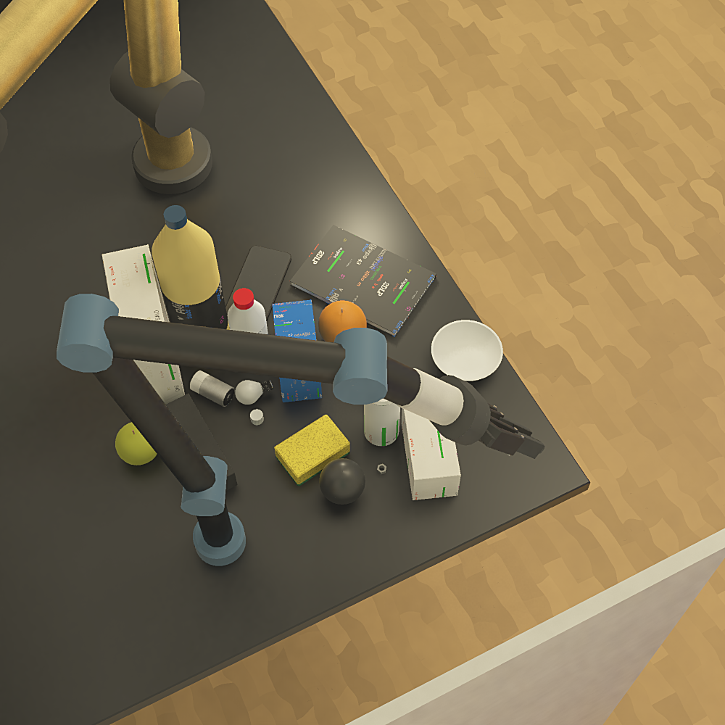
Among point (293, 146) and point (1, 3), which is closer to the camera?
point (293, 146)

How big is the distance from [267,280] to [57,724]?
75.4 centimetres

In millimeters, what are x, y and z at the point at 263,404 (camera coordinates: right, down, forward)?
(-153, 65, 1731)

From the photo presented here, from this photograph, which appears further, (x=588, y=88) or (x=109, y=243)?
(x=588, y=88)

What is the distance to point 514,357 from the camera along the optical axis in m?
2.711

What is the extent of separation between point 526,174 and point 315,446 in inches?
62.13

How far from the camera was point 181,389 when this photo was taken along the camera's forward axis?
5.566ft

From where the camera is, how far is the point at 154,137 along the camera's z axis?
6.125ft

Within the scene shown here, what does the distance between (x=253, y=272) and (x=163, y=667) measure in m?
0.657

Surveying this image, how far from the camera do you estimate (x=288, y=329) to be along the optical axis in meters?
1.711

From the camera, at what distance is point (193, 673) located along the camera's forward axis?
151.5cm

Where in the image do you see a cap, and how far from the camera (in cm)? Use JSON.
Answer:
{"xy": [257, 417], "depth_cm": 170.3}

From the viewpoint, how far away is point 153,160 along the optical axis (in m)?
1.927

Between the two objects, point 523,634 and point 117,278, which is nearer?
point 523,634

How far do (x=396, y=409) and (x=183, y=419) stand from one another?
1.059ft

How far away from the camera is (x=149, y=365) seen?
1.618 metres

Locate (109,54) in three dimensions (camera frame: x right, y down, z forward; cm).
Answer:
(-48.1, -58.5, 212.9)

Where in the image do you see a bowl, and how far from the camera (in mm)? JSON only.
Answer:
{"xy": [467, 350], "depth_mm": 1776}

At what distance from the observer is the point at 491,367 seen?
5.724ft
